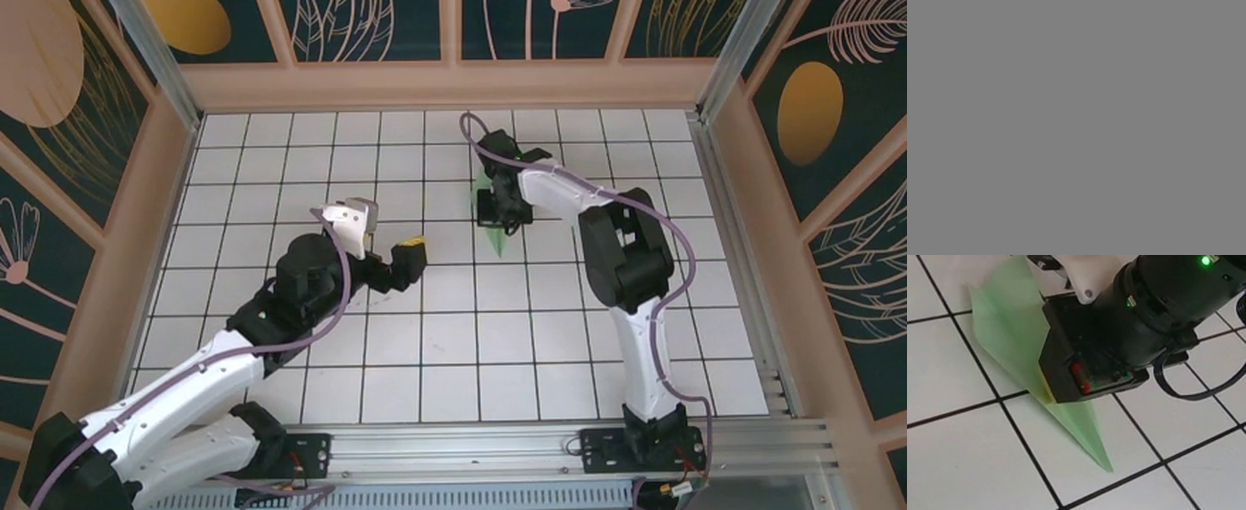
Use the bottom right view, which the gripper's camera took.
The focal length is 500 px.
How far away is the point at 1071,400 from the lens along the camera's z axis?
13.48 inches

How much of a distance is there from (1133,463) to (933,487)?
155 mm

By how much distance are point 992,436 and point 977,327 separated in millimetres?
101

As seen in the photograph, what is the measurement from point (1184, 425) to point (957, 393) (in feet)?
0.646

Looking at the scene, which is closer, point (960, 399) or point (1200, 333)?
point (960, 399)

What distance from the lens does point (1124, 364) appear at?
325 millimetres

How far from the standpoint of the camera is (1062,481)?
36.9 centimetres

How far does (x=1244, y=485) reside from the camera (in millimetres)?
421

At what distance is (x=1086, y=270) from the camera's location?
336mm

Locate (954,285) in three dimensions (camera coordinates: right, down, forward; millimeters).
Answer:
(-118, -94, 467)

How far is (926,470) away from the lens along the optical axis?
1.118 feet

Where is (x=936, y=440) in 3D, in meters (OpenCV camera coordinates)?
(-0.100, 0.041, 0.358)

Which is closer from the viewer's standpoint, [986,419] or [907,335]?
[986,419]

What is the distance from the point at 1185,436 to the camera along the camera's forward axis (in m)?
0.435

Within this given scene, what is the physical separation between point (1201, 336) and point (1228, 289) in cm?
28.3

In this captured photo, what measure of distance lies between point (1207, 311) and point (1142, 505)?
0.168 metres

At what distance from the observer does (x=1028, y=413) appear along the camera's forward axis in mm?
399

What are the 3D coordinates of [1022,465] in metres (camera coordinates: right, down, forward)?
(-0.039, 0.060, 0.368)

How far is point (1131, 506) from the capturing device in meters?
0.375

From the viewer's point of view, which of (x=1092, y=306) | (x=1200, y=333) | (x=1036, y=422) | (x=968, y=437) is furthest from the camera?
(x=1200, y=333)

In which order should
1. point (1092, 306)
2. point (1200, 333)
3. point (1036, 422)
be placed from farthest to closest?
1. point (1200, 333)
2. point (1036, 422)
3. point (1092, 306)

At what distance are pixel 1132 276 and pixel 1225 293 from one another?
0.196ft
